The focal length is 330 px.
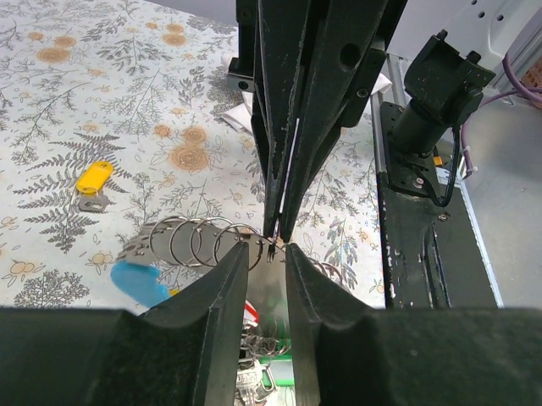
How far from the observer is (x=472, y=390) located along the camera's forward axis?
30 millimetres

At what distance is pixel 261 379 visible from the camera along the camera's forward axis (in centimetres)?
25.1

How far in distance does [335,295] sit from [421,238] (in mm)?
329

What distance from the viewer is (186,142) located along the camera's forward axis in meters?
0.398

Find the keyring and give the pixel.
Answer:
(199, 243)

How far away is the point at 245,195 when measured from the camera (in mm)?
366

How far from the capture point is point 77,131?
1.219ft

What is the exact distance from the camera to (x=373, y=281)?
0.332 metres

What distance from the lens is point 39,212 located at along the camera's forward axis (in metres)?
0.300

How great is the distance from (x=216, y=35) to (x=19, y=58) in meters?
0.298

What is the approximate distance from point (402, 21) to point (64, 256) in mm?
696

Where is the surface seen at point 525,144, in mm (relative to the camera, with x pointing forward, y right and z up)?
(569, 441, 110)

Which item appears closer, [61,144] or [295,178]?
[295,178]

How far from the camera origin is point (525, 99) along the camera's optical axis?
0.687 metres

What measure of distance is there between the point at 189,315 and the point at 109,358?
1.55 inches

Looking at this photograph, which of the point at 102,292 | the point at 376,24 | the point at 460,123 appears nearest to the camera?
the point at 376,24

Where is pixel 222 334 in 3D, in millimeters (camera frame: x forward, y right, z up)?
(76, -12, -30)

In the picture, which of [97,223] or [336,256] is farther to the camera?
[336,256]
